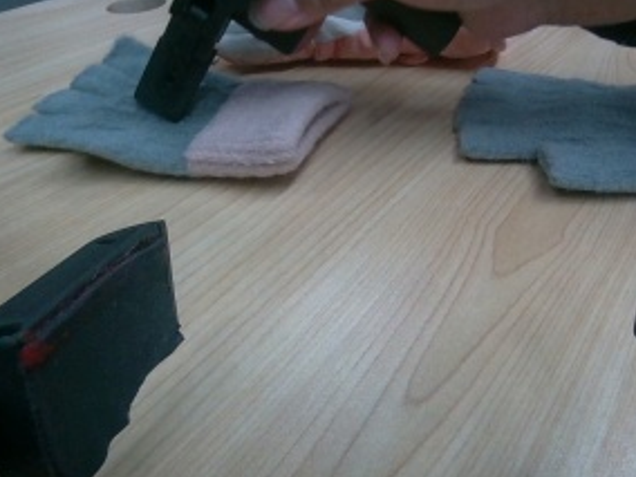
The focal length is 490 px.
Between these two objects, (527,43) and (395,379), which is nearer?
(395,379)

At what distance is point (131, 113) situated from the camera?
25.0 centimetres

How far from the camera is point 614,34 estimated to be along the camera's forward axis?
0.20 metres

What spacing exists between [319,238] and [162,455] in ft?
0.29

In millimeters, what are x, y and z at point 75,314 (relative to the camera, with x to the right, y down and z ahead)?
(-32, 10, 66)

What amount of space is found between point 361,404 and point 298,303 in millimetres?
42

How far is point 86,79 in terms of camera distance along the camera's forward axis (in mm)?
267

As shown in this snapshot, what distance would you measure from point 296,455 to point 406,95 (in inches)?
8.13

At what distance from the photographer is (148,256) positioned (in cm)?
8.5

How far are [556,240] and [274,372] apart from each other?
114 millimetres

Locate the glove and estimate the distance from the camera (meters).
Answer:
[222, 135], 0.221 meters

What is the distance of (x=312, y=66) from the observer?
1.000ft

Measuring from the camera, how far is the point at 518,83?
9.93 inches

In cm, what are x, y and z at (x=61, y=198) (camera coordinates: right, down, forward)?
(-11.0, -1.8, 21.9)

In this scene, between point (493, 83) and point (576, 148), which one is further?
point (493, 83)

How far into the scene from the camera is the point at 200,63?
0.21m

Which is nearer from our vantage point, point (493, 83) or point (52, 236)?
point (52, 236)

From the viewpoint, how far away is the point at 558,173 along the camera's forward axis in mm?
190
